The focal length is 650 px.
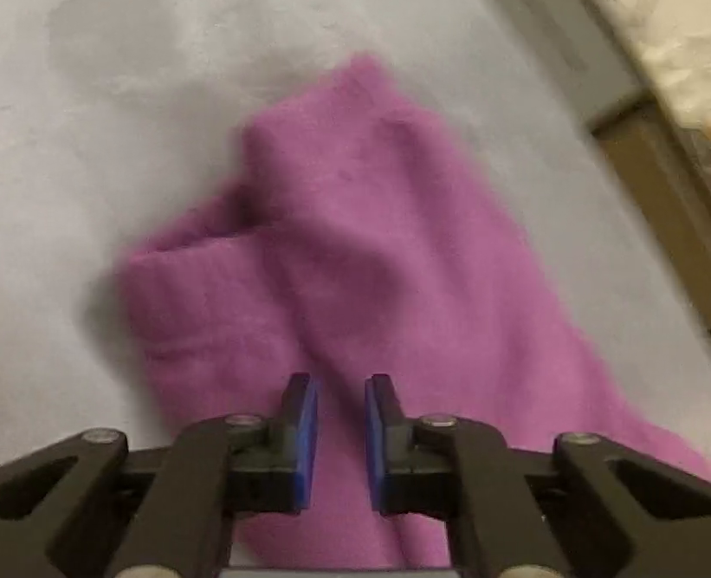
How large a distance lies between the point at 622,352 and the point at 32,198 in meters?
0.367

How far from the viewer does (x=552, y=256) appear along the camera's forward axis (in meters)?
0.377

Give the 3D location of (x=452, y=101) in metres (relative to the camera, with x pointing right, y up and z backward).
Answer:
(0.057, 0.108, -0.366)

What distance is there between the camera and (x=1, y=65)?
158mm

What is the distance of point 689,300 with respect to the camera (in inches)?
52.17

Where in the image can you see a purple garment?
(364, 263)

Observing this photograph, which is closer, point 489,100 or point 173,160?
point 173,160

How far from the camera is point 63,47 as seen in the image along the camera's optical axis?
177 mm

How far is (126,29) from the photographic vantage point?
20.0cm

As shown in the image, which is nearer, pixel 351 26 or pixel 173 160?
pixel 173 160

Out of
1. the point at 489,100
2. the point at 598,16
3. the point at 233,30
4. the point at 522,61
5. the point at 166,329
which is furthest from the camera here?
the point at 598,16

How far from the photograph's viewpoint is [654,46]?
49.33 inches

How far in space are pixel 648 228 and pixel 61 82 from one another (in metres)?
1.341

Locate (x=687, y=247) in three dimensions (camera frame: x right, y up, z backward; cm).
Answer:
(71.3, 8.2, -127.7)

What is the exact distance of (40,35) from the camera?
0.564 feet

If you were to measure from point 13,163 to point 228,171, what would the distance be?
0.254 ft

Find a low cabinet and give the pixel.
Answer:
(667,141)

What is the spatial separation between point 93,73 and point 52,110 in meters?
0.023

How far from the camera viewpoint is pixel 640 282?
481 mm
